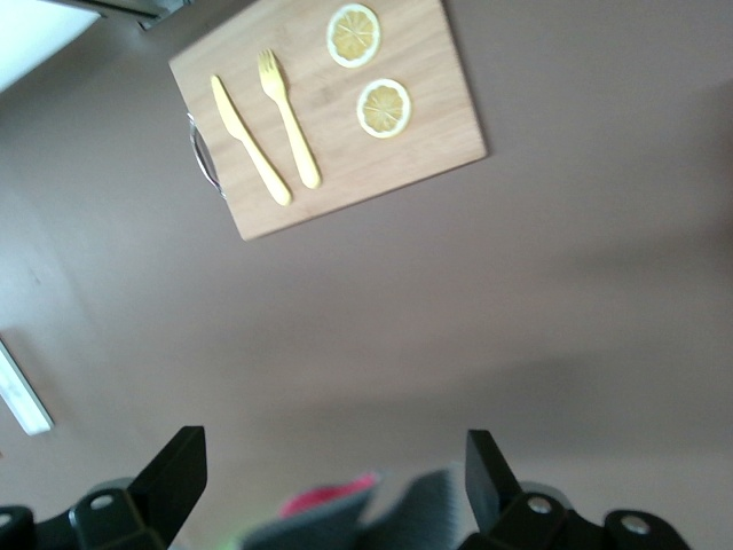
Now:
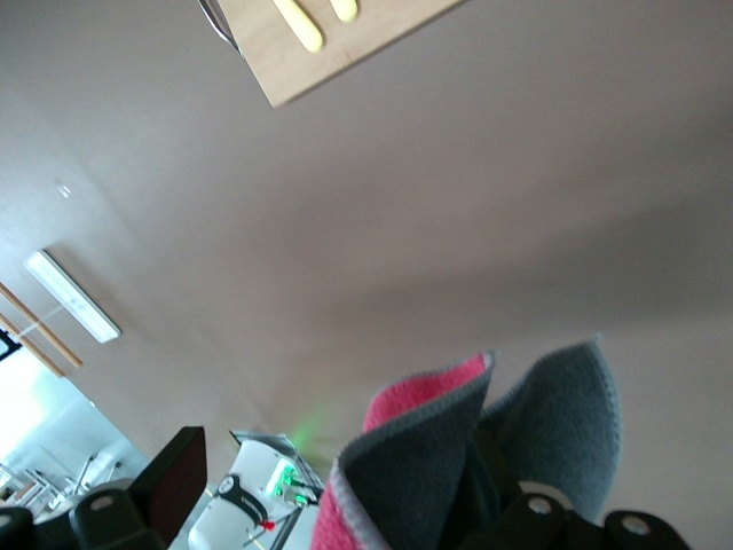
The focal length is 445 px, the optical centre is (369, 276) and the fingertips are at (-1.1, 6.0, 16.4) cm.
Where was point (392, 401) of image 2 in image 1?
[295, 505]
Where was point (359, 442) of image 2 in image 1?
[261, 532]
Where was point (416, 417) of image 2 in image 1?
[309, 518]
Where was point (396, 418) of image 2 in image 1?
[292, 517]
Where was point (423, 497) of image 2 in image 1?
out of view
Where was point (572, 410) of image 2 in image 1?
[423, 520]
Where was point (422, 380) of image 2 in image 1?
[322, 490]
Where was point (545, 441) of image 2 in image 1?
[402, 543]
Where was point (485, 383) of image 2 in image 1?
[367, 496]
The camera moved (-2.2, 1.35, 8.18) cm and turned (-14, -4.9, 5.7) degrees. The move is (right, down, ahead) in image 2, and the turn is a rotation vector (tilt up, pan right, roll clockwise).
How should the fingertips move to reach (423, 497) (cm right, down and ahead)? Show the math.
Same point in image 1: out of view, so can't triangulate
Depth by eye ≈ 15.6 cm
Right of the camera = (x − centre x) × depth ÷ focal length = (423 − 369) × 15.6 ÷ 445 = 1.9 cm
Down from the camera = (y − centre y) × depth ÷ focal length = (497 − 276) × 15.6 ÷ 445 = 7.7 cm
Offset = (right, down, depth) − fingertips = (1.9, 7.7, 15.6) − (-1.1, 6.0, 16.4) = (3.0, 1.7, -0.8) cm
Between the fingers? maybe
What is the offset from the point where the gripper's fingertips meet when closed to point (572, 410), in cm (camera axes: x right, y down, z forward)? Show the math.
Same point in image 1: (423, 520)
Lens distortion: small
With the camera's turn undone = (423, 520) rotated by (14, 4.9, -5.7) degrees = (472, 388)
Shift in x = 472 − 572 = -100 px
Pixels from centre = 472 − 369 = 103 px
Depth = (focal length × move right − pixels from centre × move ahead) ÷ shift = (445 × (-2.2) − 103 × 8.18) ÷ (-100) = (-979 − 842.54) ÷ (-100) = -1821.54 ÷ (-100) = 18.2 cm
Right of the camera = (x − centre x) × depth ÷ focal length = (572 − 369) × 18.2 ÷ 445 = 8.3 cm
Down from the camera = (y − centre y) × depth ÷ focal length = (410 − 276) × 18.2 ÷ 445 = 5.5 cm
Offset = (right, down, depth) − fingertips = (8.3, 5.5, 18.2) − (-1.1, 6.0, 16.4) = (9.4, -0.5, 1.8) cm
Between the fingers? no
